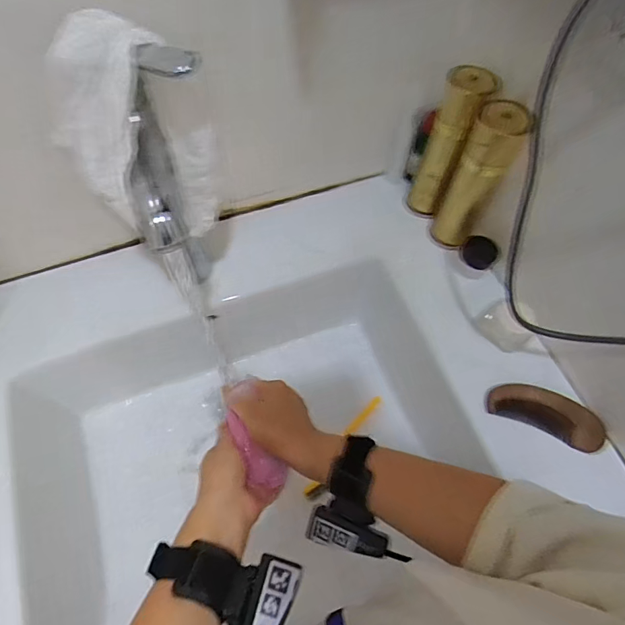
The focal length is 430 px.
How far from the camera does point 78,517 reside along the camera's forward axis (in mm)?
483

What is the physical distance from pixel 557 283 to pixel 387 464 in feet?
1.10

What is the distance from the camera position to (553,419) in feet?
1.53

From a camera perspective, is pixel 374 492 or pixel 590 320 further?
pixel 590 320

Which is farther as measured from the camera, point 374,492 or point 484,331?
point 484,331

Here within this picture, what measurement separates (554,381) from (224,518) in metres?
0.39

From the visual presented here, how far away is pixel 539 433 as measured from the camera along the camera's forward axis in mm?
464

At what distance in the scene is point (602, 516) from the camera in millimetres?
270

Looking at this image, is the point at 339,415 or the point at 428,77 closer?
the point at 428,77

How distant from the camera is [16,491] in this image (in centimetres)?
42.6

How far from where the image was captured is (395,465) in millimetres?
350

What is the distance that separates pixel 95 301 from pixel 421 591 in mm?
490

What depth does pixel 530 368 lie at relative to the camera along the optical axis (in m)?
0.49

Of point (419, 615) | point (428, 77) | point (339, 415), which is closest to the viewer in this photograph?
point (419, 615)

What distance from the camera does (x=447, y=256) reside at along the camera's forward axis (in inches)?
22.05

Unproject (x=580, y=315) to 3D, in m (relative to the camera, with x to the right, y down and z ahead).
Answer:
(0.315, 0.004, 0.506)

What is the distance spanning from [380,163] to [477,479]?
424mm

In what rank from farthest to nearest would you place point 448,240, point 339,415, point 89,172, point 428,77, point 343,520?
point 339,415, point 448,240, point 428,77, point 343,520, point 89,172

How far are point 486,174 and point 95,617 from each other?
62.5cm

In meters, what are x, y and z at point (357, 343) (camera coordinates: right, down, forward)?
(0.067, 0.045, 0.634)

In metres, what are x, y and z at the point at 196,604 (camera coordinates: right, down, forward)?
(-0.077, 0.193, 0.285)

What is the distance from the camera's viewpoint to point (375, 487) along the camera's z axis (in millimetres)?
350

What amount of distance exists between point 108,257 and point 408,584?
0.51 m
